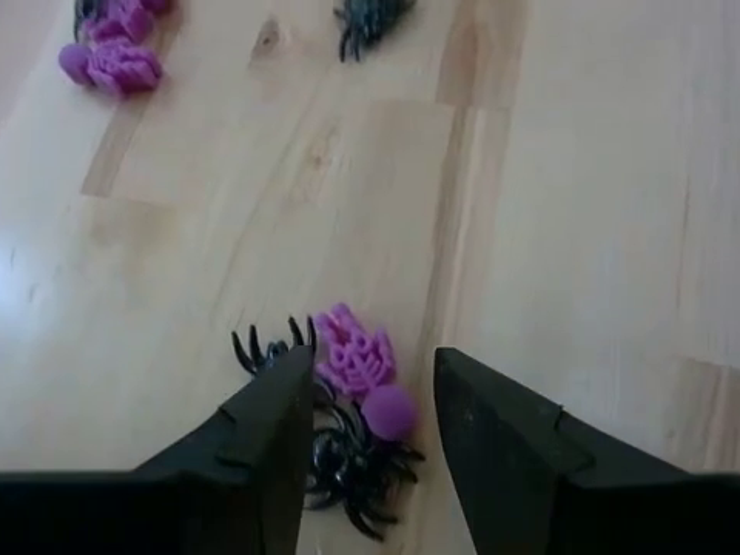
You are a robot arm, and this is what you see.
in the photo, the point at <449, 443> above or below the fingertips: below
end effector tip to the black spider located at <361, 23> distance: 0.11 metres
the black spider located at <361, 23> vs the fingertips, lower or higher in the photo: higher
